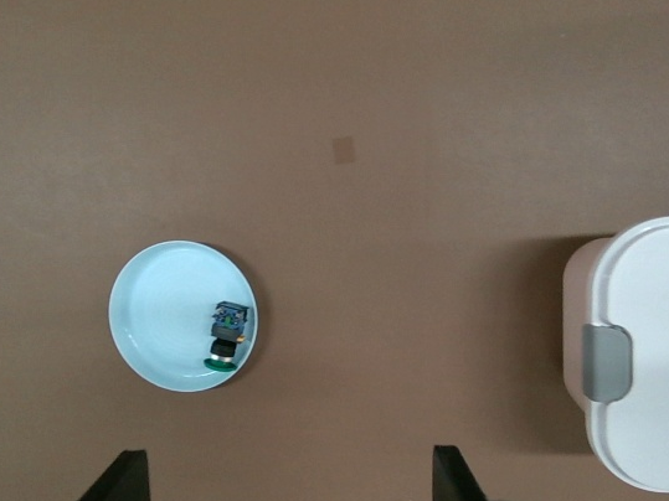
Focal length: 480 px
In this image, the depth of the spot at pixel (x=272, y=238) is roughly 57 centimeters.
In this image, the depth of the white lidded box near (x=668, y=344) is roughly 39 centimeters.
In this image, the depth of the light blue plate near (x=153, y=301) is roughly 58 centimeters.
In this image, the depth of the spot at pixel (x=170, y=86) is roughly 57 centimeters.
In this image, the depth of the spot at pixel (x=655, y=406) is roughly 40 centimeters.
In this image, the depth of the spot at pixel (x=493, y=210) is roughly 55 centimeters.
